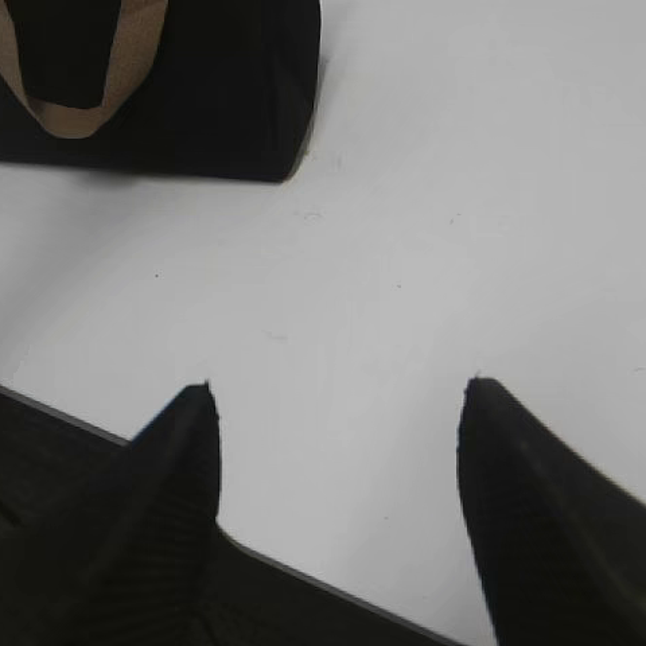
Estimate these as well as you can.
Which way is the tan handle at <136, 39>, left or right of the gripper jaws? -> left
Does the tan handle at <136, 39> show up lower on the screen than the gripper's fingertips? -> no
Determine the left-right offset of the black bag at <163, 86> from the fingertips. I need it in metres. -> left 0.105 m
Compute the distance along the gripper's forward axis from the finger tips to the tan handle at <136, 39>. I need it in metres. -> 0.318 m
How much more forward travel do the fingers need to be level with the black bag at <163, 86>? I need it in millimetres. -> 333 mm
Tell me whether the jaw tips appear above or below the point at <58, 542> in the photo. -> above
